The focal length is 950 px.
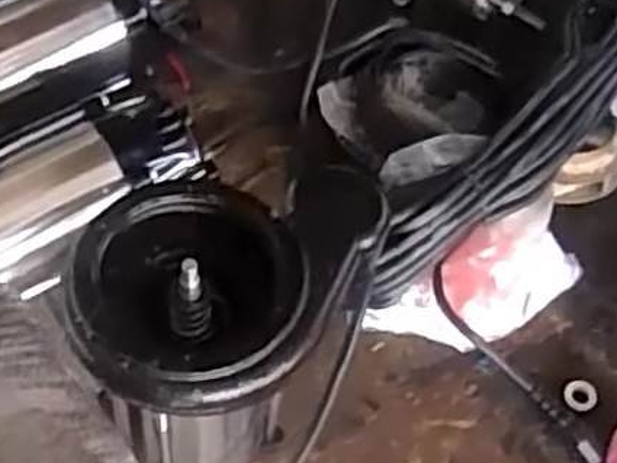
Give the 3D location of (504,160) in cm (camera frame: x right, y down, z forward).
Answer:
(13.5, -4.9, 66.0)

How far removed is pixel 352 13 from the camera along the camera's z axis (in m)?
0.869

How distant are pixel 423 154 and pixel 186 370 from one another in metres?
0.324

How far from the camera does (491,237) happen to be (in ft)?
2.085

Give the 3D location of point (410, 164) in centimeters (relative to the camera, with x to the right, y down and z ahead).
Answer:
(7.3, -4.8, 68.8)

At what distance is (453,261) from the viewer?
64.9cm

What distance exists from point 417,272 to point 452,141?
0.353 ft

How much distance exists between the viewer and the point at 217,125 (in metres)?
0.802

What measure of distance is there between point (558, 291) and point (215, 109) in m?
0.318

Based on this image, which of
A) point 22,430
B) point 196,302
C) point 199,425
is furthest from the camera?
point 199,425

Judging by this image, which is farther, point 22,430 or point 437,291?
point 437,291

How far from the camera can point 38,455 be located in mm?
162

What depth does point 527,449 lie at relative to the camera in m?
0.650

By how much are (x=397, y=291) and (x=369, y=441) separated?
4.23 inches

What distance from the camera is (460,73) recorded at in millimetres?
776

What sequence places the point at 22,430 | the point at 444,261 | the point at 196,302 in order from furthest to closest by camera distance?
the point at 444,261
the point at 196,302
the point at 22,430

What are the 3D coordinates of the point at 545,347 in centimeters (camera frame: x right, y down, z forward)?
(17.3, 8.5, 69.0)

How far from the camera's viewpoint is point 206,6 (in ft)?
2.704

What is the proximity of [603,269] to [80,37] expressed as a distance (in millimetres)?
436

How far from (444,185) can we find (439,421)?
0.166m

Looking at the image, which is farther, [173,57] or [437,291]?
[173,57]

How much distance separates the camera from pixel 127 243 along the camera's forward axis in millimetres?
490

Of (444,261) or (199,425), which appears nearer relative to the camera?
(199,425)
